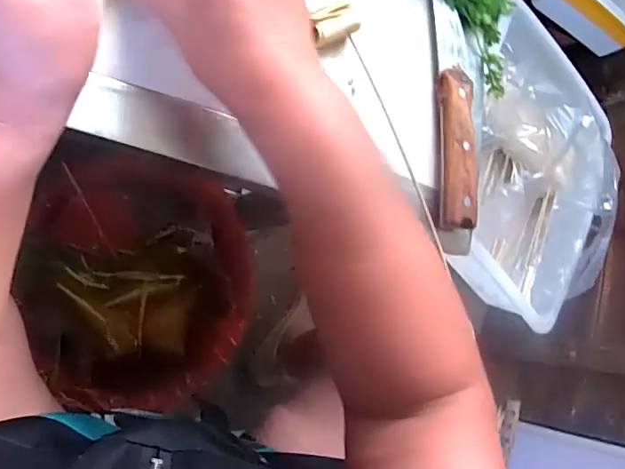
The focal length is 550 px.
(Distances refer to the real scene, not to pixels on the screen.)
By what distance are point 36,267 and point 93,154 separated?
0.445ft

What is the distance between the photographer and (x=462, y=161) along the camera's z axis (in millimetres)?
401

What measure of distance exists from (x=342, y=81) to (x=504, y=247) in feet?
1.406

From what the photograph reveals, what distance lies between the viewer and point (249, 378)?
2.803 ft

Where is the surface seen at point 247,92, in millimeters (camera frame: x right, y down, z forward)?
(-31, -70, 263)

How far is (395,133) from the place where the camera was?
1.264ft

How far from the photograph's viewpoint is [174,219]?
1.957 ft

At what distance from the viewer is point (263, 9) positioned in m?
0.258

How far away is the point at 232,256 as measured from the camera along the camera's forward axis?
1.995 ft

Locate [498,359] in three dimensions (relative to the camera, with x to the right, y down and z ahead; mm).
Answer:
(397, 249, 1061)

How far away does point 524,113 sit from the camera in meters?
0.547

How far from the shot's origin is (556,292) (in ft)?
2.205

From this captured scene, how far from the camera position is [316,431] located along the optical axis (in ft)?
1.631

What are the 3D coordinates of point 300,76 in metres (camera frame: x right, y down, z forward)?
(-0.003, -0.078, 0.270)
